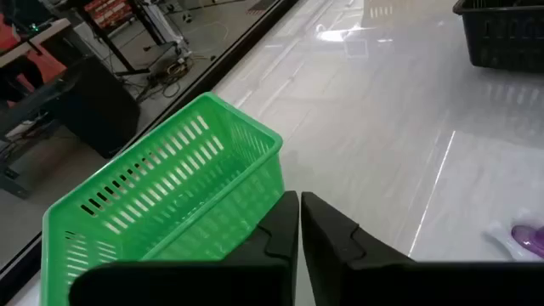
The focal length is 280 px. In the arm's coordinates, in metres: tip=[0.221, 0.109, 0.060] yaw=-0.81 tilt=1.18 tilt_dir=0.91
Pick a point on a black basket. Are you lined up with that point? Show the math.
Black basket: pixel (503, 22)
Going straight down, the gripper lands at: (335, 272)
Offset right in the image ≈ 0.139 m
Offset up in the image ≈ 0.120 m
Image right, in the arm's axes = (cos(yaw), sin(yaw)) = (cos(-0.81), sin(-0.81)) = (0.689, -0.724)
Image up, in the arm's axes = (-sin(yaw), cos(yaw)) = (0.724, 0.689)
Move = offset right * image right + offset up * image up = 0.139 * (0.689, -0.724) + 0.120 * (0.724, 0.689) = (0.183, -0.018) m
Target = tip + move = (0.221, 0.109) + (0.183, -0.018) = (0.404, 0.091) m
Length of the move = sqrt(0.183^2 + (-0.018)^2) = 0.184 m
Lined up (within 0.02 m)? 0.184 >= 0.02, so no
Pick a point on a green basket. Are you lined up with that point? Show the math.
Green basket: pixel (178, 199)
Going straight down, the gripper lands at: (335, 272)
Offset right in the image ≈ -0.124 m
Offset up in the image ≈ 0.081 m
Image right, in the arm's axes = (cos(yaw), sin(yaw)) = (cos(-0.81), sin(-0.81)) = (0.689, -0.724)
Image up, in the arm's axes = (-sin(yaw), cos(yaw)) = (0.724, 0.689)
Move = offset right * image right + offset up * image up = -0.124 * (0.689, -0.724) + 0.081 * (0.724, 0.689) = (-0.027, 0.146) m
Target = tip + move = (0.221, 0.109) + (-0.027, 0.146) = (0.194, 0.255) m
Length of the move = sqrt((-0.027)^2 + 0.146^2) = 0.148 m
Lined up (within 0.02 m)? 0.148 >= 0.02, so no
